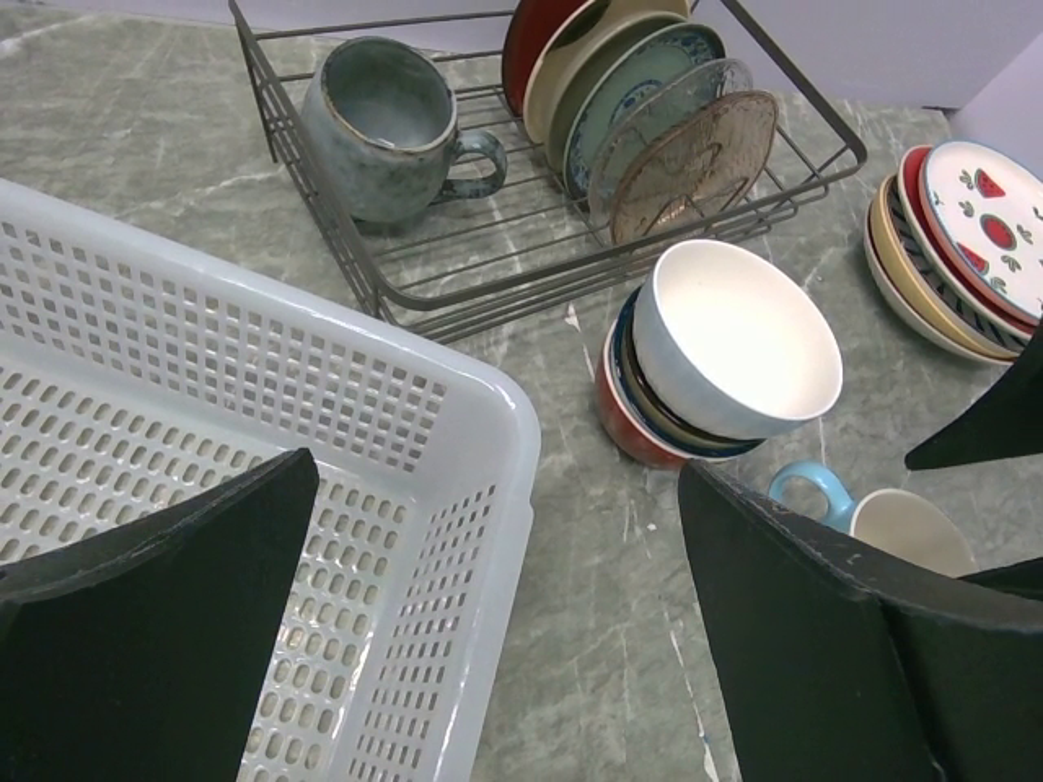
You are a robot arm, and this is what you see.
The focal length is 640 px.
Query: If the watermelon-patterned dish at 983,202 were knocked straight sideways toward the farther of the photo's left and right edges, which edge would it head for, right or left?
A) left B) right
Result: A
Query: Which way should the mug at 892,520 slide to reach the nearer side edge of the photo, right or left?
A) left B) right
Result: B
Query: To put the watermelon-patterned dish at 983,202 dead centre, is aiming the camera a bit more to the left the correct fix?
A) no B) yes
Result: A
